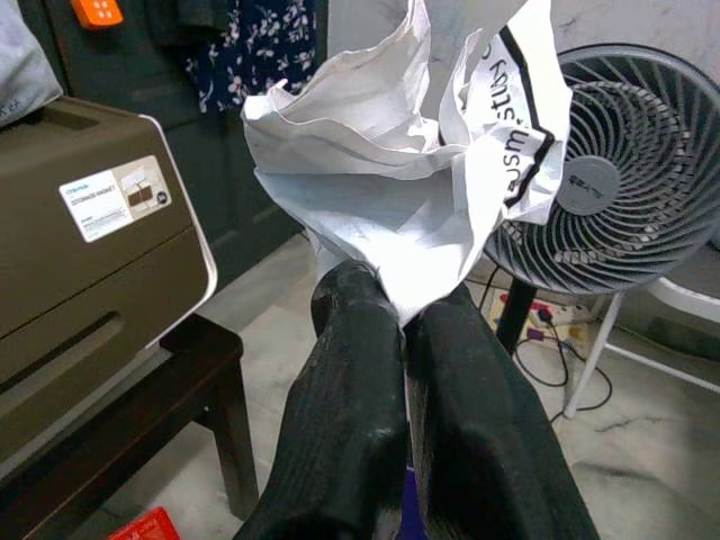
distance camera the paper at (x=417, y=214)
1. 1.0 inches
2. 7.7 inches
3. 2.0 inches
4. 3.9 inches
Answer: 4.
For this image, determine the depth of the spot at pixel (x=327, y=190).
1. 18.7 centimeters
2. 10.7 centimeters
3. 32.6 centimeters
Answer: 2.
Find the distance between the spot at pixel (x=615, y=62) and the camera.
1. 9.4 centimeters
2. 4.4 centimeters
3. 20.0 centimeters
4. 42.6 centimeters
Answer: 4.
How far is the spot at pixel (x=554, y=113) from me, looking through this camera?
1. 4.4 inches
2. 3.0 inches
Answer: 1.
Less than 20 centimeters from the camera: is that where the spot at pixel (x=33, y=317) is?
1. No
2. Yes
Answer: 1.
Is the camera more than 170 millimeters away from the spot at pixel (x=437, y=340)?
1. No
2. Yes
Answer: 1.
